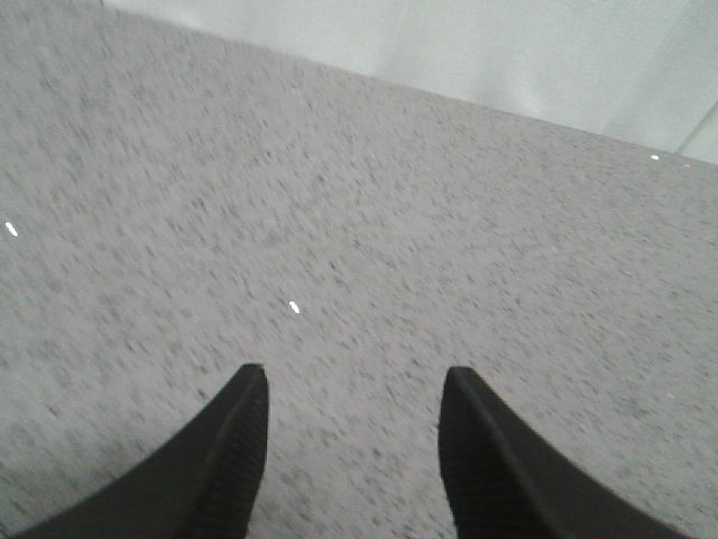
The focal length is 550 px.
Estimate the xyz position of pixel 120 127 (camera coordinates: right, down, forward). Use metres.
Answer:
(-0.119, -0.059, 0.277)

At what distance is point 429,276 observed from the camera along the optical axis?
27.6 centimetres

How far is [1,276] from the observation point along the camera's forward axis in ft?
0.67

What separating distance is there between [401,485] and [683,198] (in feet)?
1.11

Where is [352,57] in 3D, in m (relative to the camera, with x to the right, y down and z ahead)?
(-0.005, -0.128, 0.375)

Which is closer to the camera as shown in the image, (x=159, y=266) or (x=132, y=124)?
(x=159, y=266)

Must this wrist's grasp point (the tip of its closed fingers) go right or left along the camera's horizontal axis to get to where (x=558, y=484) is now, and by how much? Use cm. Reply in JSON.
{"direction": "right", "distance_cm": 2.7}

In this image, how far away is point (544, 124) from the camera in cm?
42.1

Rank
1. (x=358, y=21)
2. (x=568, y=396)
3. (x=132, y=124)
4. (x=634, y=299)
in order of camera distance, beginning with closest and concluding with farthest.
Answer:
(x=568, y=396), (x=132, y=124), (x=634, y=299), (x=358, y=21)

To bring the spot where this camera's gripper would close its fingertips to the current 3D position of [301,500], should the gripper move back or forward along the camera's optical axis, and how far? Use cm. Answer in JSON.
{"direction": "forward", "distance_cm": 7.0}

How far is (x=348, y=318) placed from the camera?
0.24m

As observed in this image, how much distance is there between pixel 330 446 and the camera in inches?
7.93

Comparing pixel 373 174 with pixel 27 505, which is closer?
pixel 27 505

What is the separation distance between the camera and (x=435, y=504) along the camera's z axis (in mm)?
199

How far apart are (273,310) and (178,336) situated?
0.130 feet

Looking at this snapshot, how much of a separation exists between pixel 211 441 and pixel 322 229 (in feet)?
0.65

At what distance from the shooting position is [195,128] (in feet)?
0.97

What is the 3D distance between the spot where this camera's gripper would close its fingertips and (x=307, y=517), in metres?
0.09

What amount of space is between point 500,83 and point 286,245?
0.691 feet

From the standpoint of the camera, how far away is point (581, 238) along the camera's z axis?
1.118ft

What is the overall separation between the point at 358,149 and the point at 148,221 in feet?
0.44

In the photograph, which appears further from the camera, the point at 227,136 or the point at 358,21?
the point at 358,21

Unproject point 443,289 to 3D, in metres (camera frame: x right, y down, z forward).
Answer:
(0.042, 0.021, 0.274)

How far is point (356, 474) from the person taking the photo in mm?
198

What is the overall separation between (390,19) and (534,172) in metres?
0.14

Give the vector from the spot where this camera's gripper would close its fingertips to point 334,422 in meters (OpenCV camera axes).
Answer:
(-0.009, 0.033, 0.092)

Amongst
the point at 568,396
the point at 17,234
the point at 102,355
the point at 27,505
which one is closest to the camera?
the point at 27,505
